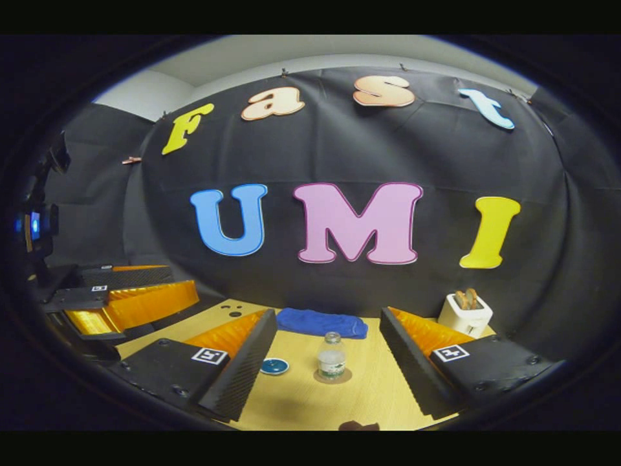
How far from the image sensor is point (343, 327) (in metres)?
0.573

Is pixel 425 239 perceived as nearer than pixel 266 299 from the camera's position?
Yes

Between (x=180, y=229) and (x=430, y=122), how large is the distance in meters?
1.069

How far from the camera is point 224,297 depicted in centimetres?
84.3

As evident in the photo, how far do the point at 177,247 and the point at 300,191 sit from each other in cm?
63.0

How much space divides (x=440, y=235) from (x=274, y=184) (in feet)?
1.878

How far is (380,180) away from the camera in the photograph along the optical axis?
0.533m

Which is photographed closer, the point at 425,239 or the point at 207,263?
the point at 425,239

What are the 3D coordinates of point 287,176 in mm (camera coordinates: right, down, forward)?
(-76, -207, 604)

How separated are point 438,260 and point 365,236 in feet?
0.910

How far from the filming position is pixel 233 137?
0.617m

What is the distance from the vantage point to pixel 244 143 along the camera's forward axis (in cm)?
61.2

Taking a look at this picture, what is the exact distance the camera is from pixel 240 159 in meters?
0.631

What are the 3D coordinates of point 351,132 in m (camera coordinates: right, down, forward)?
(0.117, -0.354, 0.512)

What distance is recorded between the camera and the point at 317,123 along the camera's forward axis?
53.0 centimetres

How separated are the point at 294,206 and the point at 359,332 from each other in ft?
1.674

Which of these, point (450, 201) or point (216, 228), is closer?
point (450, 201)

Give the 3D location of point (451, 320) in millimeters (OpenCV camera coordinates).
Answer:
(443, 306, 430)

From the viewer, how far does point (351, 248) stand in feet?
1.992

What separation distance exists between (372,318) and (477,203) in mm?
609

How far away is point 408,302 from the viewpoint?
60.6 centimetres
